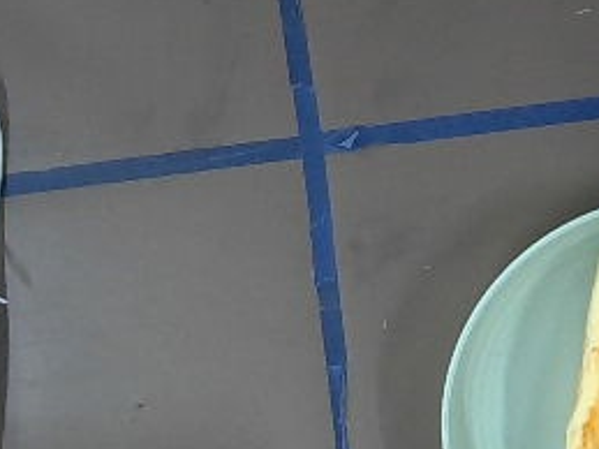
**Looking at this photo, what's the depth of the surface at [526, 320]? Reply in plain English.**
The depth is 0.47 m.

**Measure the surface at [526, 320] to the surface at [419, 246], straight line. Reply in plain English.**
Around 0.06 m, point to point.

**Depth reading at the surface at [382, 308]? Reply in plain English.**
Close to 0.48 m.

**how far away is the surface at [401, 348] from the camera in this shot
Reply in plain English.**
About 0.49 m from the camera.

